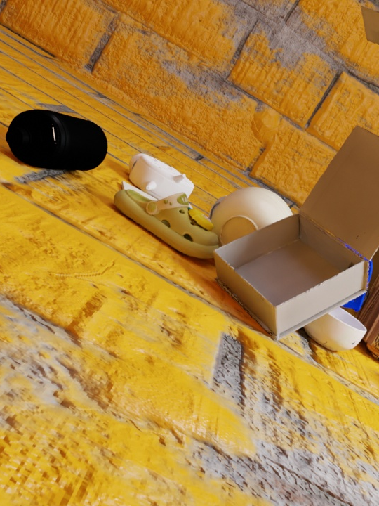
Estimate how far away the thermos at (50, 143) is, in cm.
99.5
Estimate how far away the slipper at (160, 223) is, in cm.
102.1
